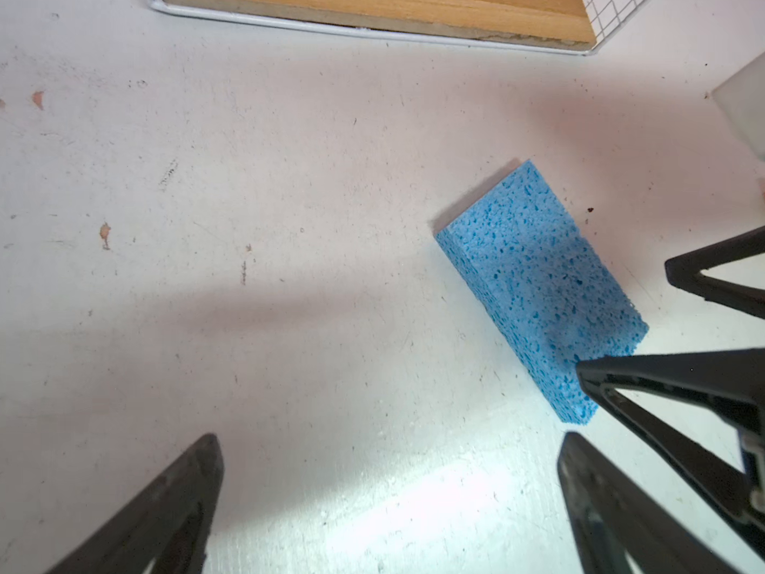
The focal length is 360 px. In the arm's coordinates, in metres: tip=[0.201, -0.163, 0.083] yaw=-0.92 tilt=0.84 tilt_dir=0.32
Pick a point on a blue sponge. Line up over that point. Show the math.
Blue sponge: pixel (564, 315)
Spot straight below the gripper: (328, 425)
Offset right in the picture ≈ 0.124 m
Offset up in the picture ≈ 0.049 m
Picture right, in the arm's axes = (cos(yaw), sin(yaw)) = (cos(-0.92), sin(-0.92)) = (0.606, -0.796)
Picture up, in the arm's axes = (-sin(yaw), cos(yaw)) = (0.796, 0.606)
Move = offset right * picture right + offset up * picture up = 0.124 * (0.606, -0.796) + 0.049 * (0.796, 0.606) = (0.114, -0.069) m
Target = tip + move = (0.201, -0.163) + (0.114, -0.069) = (0.315, -0.232) m
Distance to move = sqrt(0.114^2 + (-0.069)^2) = 0.133 m
Lined up before moving (within 0.02 m)? 0.133 >= 0.02, so no
